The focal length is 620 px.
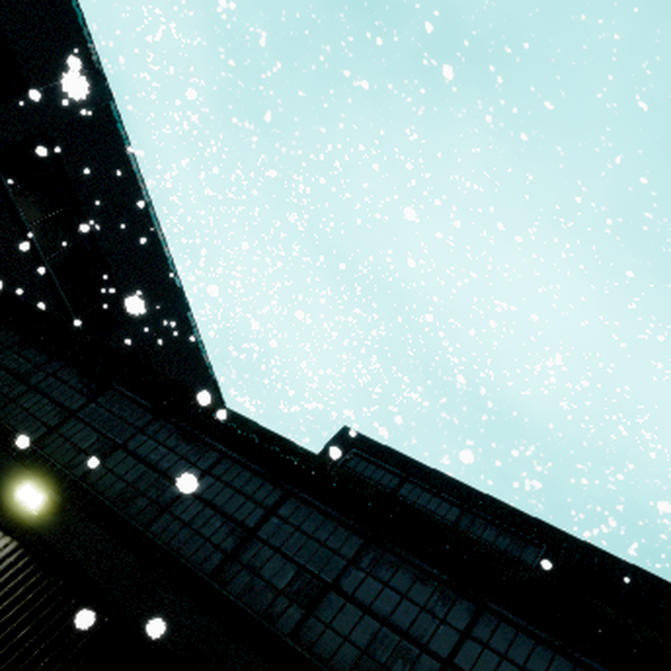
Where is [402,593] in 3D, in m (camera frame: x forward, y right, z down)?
(6.50, 0.72, 2.77)

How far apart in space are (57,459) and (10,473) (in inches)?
23.5

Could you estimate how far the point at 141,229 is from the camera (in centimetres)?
2201

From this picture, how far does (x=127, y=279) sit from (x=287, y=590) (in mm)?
17477

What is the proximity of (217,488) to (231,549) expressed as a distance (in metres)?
0.96

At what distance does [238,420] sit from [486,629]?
13.6ft

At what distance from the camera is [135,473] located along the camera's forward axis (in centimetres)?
844

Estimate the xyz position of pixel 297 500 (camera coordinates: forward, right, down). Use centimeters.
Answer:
(767, -46, 208)

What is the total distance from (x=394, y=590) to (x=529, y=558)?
4168 mm

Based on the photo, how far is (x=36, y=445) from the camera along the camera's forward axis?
9.16 metres

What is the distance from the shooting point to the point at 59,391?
33.1ft

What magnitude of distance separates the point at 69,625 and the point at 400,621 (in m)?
3.55

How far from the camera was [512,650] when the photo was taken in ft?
19.3

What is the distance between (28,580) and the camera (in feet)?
23.6

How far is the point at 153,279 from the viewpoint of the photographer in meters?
23.0

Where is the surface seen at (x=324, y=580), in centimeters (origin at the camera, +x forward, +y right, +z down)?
(676, -11, 272)

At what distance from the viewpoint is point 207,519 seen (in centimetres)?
765

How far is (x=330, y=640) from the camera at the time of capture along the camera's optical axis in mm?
6225
